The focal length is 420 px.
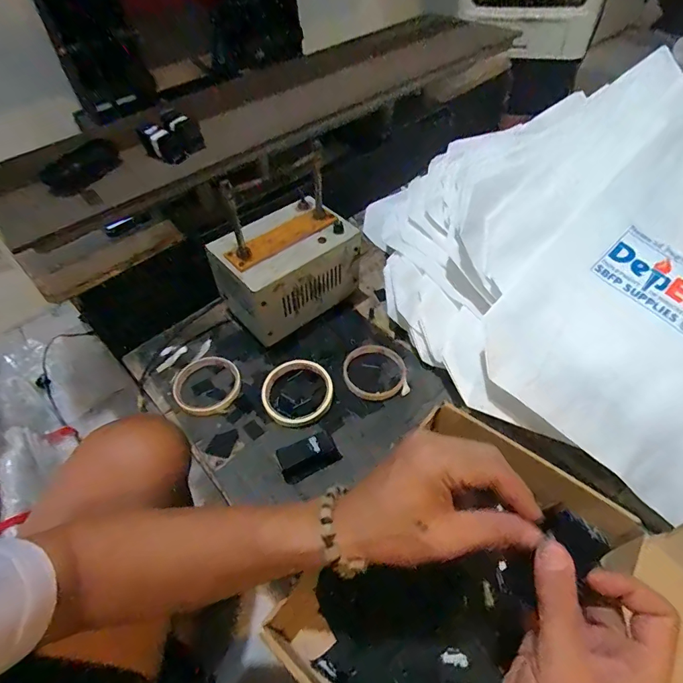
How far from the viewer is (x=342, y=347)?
0.582 meters

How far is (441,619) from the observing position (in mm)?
371

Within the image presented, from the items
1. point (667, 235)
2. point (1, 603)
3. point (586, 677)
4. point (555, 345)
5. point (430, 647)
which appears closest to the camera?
point (586, 677)

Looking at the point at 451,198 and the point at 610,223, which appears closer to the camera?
the point at 610,223

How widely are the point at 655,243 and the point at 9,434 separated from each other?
3.273 ft

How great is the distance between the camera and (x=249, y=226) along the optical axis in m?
0.565

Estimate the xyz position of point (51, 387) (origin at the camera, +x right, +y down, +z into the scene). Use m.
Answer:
(-0.719, 0.114, 1.040)

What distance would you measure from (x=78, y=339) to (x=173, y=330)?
2.132ft

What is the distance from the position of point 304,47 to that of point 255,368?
1029 mm

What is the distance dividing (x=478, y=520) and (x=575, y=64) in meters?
1.549

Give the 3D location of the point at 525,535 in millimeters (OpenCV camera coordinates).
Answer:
(119, 125, 269)

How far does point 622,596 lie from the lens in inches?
9.70

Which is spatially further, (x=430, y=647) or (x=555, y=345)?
(x=555, y=345)

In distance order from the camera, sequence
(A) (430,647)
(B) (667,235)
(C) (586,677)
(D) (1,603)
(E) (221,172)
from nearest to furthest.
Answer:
(C) (586,677)
(D) (1,603)
(A) (430,647)
(B) (667,235)
(E) (221,172)

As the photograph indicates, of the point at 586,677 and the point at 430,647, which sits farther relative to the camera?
the point at 430,647

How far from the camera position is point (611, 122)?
581mm

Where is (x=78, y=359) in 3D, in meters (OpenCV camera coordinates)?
(-0.680, 0.046, 1.084)

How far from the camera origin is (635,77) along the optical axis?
1.984 ft

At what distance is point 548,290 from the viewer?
0.490 meters

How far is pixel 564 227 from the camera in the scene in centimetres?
51.5

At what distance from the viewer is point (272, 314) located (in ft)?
1.783

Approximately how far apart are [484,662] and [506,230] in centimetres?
44.0

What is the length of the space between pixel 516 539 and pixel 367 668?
0.194 meters
